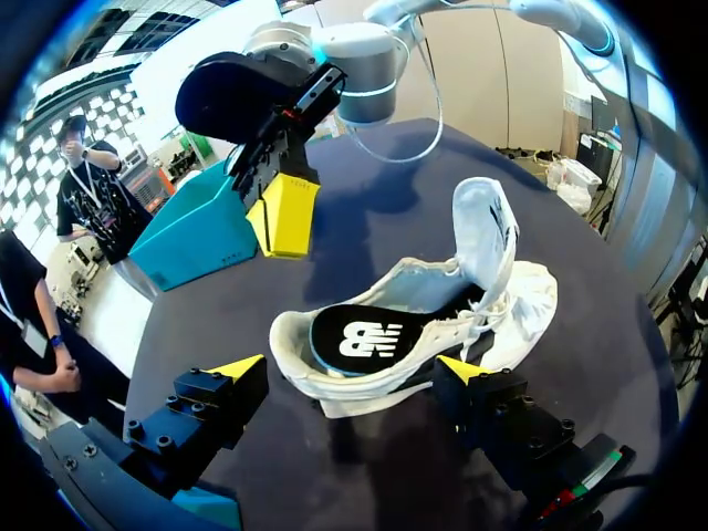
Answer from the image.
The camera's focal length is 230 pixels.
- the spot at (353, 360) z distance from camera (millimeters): 159
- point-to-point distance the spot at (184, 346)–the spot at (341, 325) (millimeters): 333
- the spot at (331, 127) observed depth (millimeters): 1509
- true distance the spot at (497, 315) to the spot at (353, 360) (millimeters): 109
